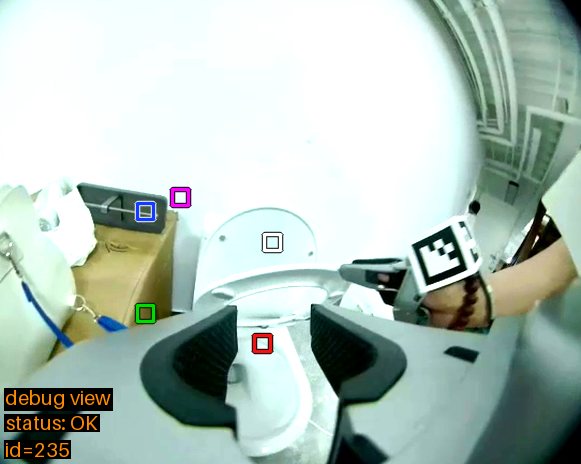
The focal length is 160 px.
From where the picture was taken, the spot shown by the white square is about 0.447m away.
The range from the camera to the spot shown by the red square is 0.492m.
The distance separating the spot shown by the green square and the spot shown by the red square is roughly 0.387m.
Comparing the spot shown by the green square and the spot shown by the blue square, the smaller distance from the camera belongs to the spot shown by the green square.
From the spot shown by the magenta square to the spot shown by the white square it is 0.371m.
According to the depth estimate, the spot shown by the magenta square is 0.489m from the camera.
